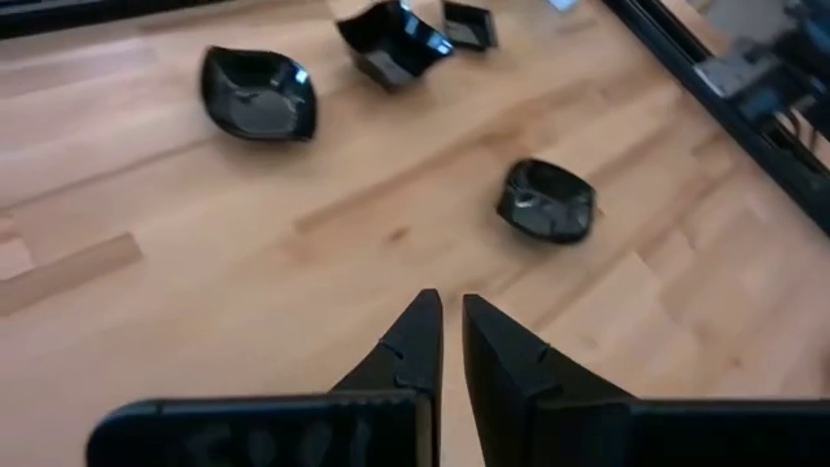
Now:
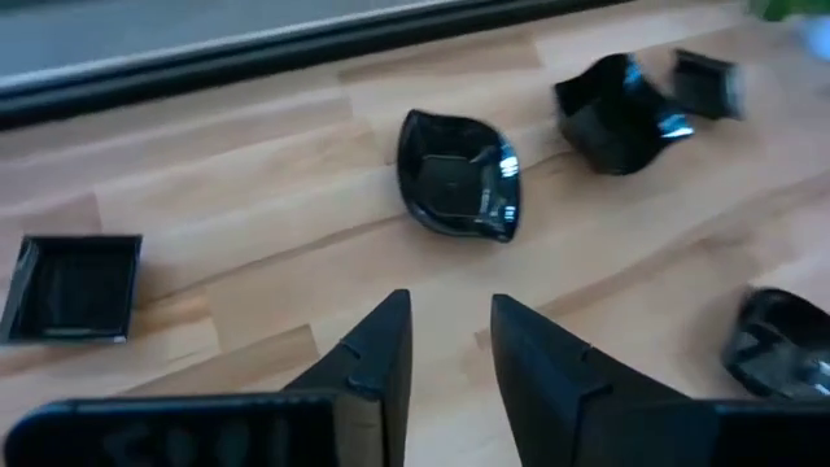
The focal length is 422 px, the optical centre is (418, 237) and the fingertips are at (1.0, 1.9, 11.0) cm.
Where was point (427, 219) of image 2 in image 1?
[235, 131]
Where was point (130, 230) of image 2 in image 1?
out of view
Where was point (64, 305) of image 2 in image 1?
out of view
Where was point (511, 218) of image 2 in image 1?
[308, 118]
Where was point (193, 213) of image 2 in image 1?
out of view
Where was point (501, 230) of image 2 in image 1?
[301, 131]
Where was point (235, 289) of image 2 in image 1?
[45, 211]
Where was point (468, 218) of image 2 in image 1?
[274, 129]
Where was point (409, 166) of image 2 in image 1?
[213, 91]
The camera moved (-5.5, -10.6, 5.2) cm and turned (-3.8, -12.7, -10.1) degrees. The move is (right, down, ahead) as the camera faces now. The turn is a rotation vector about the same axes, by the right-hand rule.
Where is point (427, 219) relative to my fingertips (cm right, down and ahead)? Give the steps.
In image 1: (235, 131)
Lens distortion: small
Corrected for the turn = (235, 131) rotated by (3.8, 12.7, 10.1) degrees = (357, 87)
Parallax in y = 87 - 219 = -132 px
Pixels from centre = 87 - 237 = -150 px
Depth = (focal length * move down - pixels from centre * move ahead) / parallax = (422 * (-10.6) - (-150) * 5.2) / (-132) = (-4473.2 - (-780)) / (-132) = -3693.2 / (-132) = 28.0 cm
Right of the camera = (x - centre x) * depth / focal length = (427 - 418) * 28.0 / 422 = 0.6 cm
Down from the camera = (y - centre y) * depth / focal length = (219 - 237) * 28.0 / 422 = -1.2 cm
From the fingertips = (right, down, depth) - fingertips = (0.6, -1.2, 28.0) - (1.0, 1.9, 11.0) = (-0.4, -3.1, 17.0) cm
Between the fingers? no
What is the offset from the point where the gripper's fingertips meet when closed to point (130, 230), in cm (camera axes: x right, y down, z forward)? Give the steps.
In image 1: out of view, so can't triangulate
Depth ≈ 26.3 cm
Right of the camera ≈ -18.2 cm
Down from the camera ≈ -0.5 cm
From the fingertips = (right, down, depth) - fingertips = (-18.2, -0.5, 26.3) - (1.0, 1.9, 11.0) = (-19.2, -2.4, 15.3) cm
Between the fingers? no
